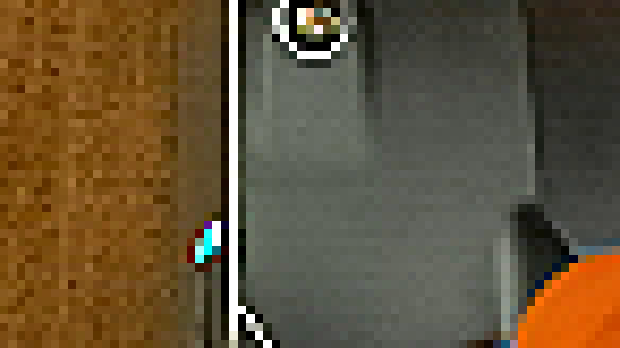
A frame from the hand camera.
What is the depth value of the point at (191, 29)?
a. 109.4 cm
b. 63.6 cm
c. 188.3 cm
b

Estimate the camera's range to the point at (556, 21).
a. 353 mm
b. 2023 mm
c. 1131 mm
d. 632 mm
d

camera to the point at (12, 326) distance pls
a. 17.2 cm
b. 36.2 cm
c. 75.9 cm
c

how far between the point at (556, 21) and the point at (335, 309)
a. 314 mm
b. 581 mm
a

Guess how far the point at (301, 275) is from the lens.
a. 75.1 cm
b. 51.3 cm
b

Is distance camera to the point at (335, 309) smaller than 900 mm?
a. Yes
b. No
a

